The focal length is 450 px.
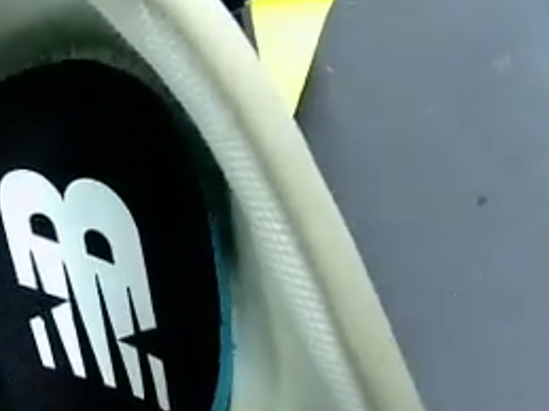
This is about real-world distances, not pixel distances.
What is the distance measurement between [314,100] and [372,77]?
22mm

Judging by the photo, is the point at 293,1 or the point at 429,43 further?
the point at 429,43

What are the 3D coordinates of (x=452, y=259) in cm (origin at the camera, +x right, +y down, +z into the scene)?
(5.8, 1.5, 13.5)

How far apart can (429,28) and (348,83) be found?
0.041m

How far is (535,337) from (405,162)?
3.11 inches

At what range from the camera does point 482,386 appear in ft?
0.435

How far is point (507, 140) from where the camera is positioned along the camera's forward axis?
0.142 m

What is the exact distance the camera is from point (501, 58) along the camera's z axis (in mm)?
146

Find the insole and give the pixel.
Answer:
(77, 280)

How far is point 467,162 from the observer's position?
0.456ft

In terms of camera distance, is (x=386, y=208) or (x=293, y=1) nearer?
(x=293, y=1)

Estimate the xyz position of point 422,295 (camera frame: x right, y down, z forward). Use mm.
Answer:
(47, 26, 132)

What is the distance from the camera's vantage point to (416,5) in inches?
5.66

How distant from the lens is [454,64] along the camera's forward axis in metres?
0.143

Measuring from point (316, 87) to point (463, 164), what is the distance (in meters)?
0.053

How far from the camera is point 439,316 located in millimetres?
133

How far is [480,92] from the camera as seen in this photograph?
0.143m
